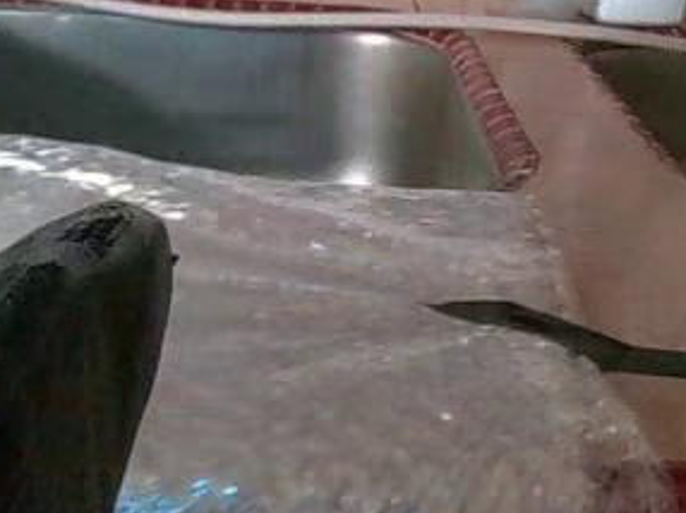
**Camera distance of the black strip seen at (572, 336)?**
12.0 inches

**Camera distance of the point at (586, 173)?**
17.6 inches

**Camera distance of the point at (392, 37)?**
26.2 inches

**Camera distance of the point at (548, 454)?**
9.9 inches

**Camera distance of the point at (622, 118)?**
20.4 inches

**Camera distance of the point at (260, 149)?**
28.3 inches

